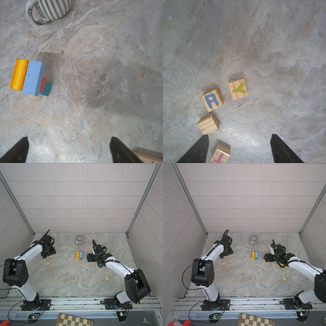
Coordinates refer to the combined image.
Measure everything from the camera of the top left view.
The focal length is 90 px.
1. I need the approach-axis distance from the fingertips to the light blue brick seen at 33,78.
Roughly 10.2 centimeters ahead of the tips.
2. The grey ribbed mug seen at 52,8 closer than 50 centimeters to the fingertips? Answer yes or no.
Yes.
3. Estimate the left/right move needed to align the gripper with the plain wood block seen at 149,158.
From here, 13.4 centimeters right.
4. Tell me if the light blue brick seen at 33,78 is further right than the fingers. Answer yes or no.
No.
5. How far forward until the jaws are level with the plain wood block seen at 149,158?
Looks like 2.6 centimeters.
